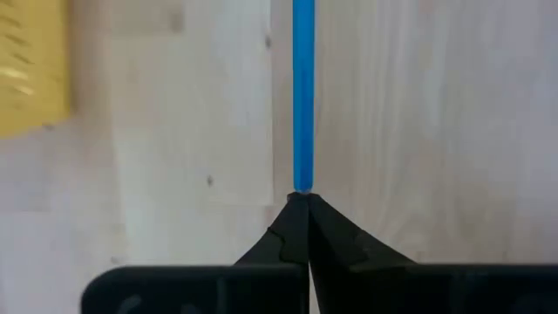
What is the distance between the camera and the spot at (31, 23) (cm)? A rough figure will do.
13 cm
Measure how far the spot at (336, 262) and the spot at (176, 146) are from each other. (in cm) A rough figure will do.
13 cm
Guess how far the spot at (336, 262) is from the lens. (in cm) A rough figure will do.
6 cm
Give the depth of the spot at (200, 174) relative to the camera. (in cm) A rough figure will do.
16 cm
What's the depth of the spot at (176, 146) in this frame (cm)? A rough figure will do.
16 cm
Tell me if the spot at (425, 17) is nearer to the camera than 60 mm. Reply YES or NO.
NO
